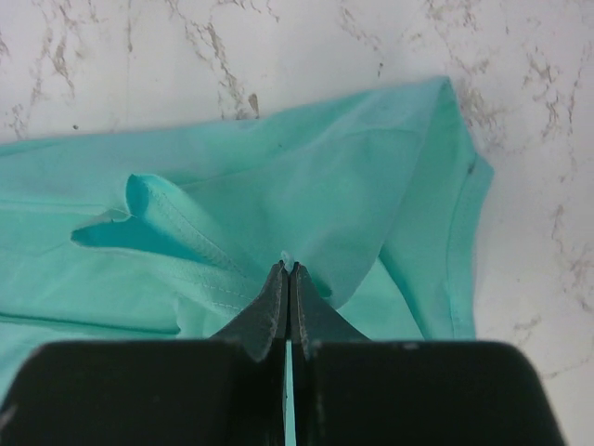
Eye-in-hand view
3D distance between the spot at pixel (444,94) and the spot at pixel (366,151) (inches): 2.4
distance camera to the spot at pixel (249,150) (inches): 10.6
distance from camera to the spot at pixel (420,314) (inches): 9.2
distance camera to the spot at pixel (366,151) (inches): 9.3
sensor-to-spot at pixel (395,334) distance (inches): 9.3
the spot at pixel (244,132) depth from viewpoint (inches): 10.6
